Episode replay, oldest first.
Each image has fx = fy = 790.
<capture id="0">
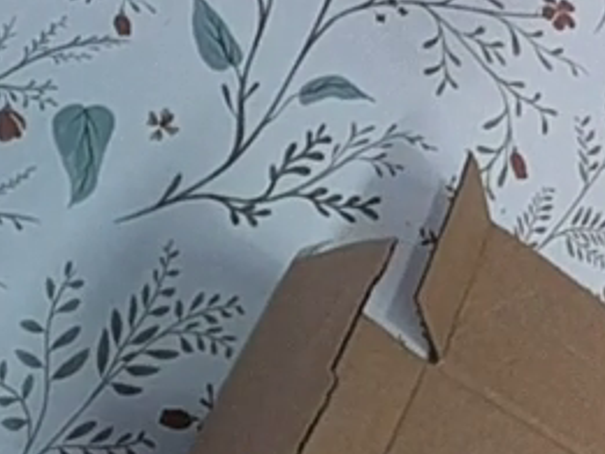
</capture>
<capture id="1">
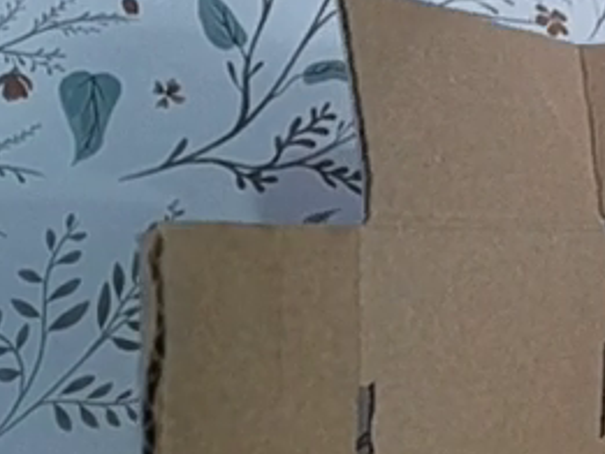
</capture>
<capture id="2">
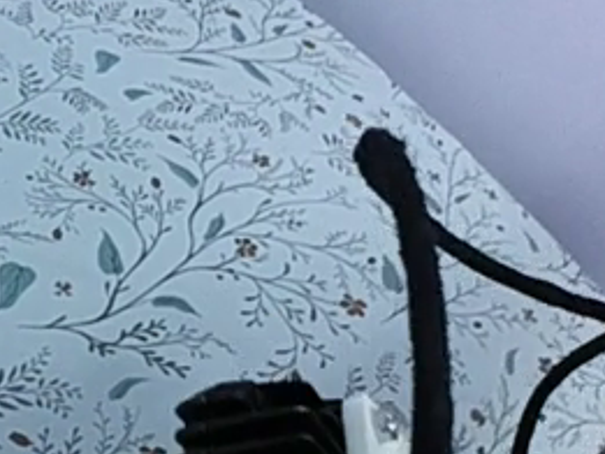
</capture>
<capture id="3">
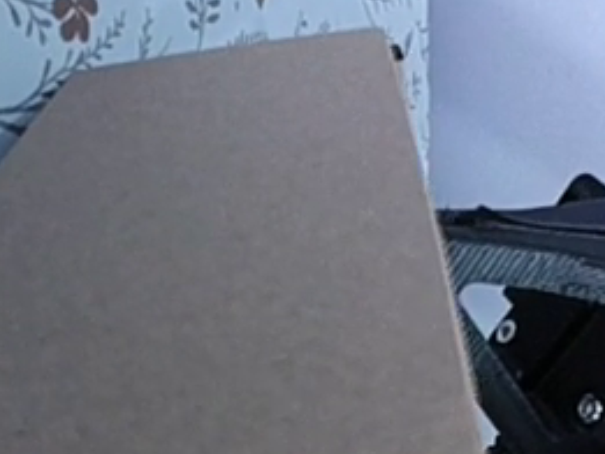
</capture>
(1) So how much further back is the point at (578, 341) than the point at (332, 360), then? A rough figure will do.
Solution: 5 inches
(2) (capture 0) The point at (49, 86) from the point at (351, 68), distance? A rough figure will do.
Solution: 4 inches
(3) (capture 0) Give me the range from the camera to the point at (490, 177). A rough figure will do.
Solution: 11 inches
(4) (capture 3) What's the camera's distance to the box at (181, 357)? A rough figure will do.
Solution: 3 inches
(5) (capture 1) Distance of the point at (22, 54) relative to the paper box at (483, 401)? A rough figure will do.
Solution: 7 inches
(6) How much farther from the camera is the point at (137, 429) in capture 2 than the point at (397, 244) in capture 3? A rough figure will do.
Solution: 11 inches
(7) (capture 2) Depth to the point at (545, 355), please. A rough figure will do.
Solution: 22 inches
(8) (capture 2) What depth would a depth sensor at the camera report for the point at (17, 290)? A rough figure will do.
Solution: 15 inches
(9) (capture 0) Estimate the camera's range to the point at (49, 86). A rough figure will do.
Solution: 9 inches
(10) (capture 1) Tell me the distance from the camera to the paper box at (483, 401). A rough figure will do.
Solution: 8 inches
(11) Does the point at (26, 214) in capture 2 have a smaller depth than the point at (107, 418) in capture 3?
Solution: no
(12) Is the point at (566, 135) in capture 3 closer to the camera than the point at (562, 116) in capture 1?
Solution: no
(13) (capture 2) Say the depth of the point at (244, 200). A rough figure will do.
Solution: 20 inches
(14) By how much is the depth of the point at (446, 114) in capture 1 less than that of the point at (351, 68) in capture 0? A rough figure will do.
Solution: 3 inches
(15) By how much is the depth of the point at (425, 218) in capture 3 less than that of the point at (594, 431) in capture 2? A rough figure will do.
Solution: 17 inches
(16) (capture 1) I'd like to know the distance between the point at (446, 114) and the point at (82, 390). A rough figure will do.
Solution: 5 inches
